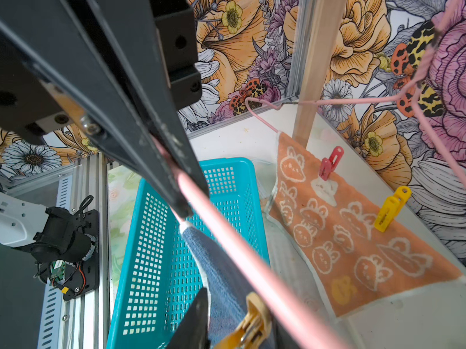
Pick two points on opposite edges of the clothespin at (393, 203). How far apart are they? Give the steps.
True size ≈ 5.5 cm
Edge pixels: (376, 228), (406, 186)
Apparent size = sqrt((406 - 376)^2 + (228 - 186)^2) = 52 px
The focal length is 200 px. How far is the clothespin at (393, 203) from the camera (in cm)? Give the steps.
Distance from the camera = focal length * true size / apparent size = 200 * 5.5 / 52 = 21.2 cm
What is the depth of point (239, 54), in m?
0.578
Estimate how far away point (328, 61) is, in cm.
23.0
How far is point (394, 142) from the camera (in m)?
0.467
